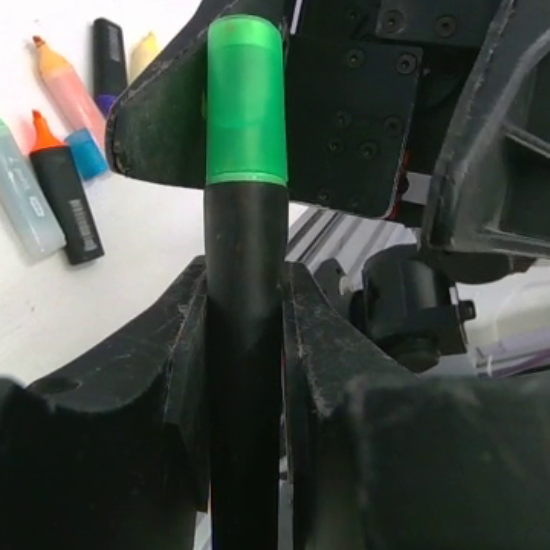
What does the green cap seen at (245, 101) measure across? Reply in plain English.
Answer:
Best guess: 0.6 inches.
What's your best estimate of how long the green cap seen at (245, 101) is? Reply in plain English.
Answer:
Maybe 1.4 inches.
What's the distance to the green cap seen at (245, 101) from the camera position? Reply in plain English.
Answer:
About 4.7 inches from the camera.
